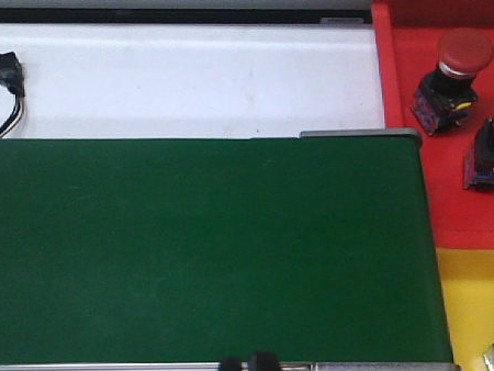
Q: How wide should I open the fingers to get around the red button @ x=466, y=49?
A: 3.6 centimetres
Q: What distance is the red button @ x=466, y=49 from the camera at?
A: 37.2 centimetres
